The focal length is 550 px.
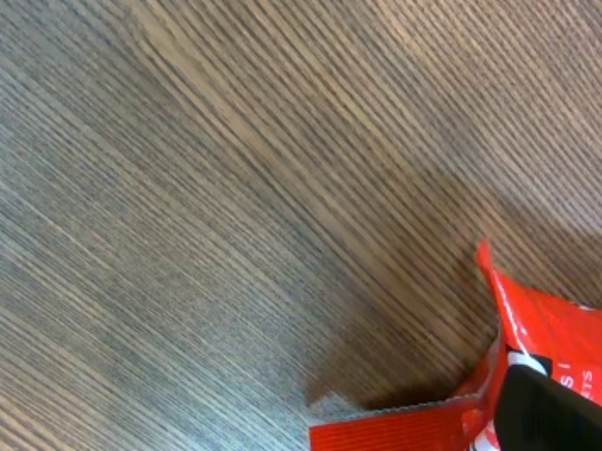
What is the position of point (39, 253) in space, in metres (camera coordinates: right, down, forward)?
(-0.083, 0.009, 0.167)

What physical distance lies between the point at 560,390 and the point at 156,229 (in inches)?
4.72

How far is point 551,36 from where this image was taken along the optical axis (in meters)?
0.169

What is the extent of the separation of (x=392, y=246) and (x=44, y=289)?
0.114 meters

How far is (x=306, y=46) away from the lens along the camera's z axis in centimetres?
15.9

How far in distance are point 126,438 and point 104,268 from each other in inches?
2.67

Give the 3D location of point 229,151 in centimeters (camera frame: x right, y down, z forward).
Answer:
(-2.2, -2.2, 16.5)

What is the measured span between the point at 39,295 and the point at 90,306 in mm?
17

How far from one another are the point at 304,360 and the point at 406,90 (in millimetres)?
96

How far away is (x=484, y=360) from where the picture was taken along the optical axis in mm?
206

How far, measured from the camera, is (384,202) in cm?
17.9

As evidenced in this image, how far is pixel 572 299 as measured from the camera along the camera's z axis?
20.3cm

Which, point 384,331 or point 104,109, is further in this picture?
point 384,331

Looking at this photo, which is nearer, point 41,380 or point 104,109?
point 104,109

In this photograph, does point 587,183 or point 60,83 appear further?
point 587,183

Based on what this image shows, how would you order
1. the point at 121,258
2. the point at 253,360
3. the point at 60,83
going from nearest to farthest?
the point at 60,83
the point at 121,258
the point at 253,360

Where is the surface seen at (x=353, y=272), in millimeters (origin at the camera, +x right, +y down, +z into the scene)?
(17, 15, 186)

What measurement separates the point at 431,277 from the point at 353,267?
0.027 metres

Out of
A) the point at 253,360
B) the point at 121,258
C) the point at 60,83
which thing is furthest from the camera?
the point at 253,360

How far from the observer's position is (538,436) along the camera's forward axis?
3.53 inches

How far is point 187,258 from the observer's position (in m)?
0.175

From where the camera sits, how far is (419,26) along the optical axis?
0.531 feet

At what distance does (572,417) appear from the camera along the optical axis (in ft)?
0.268
